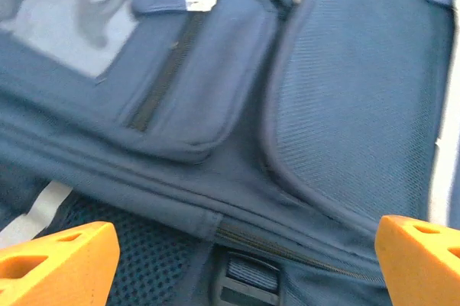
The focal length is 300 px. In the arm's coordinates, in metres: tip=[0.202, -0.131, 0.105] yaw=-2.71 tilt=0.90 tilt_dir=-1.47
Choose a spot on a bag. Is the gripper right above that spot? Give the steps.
Bag: pixel (384, 13)
Going straight down, the gripper lands at: (204, 234)
Offset right in the image ≈ 0.121 m
Offset up in the image ≈ 0.153 m
Image right, in the arm's axes = (cos(yaw), sin(yaw)) = (cos(-2.71), sin(-2.71)) = (-0.908, -0.418)
Image up, in the arm's axes = (-sin(yaw), cos(yaw)) = (0.418, -0.908)
Move = offset right * image right + offset up * image up = 0.121 * (-0.908, -0.418) + 0.153 * (0.418, -0.908) = (-0.046, -0.190) m
Target = tip + move = (0.202, -0.131) + (-0.046, -0.190) = (0.156, -0.321) m
Length of the move = sqrt((-0.046)^2 + (-0.190)^2) = 0.195 m
Lined up (within 0.02 m)? 0.195 >= 0.02, so no
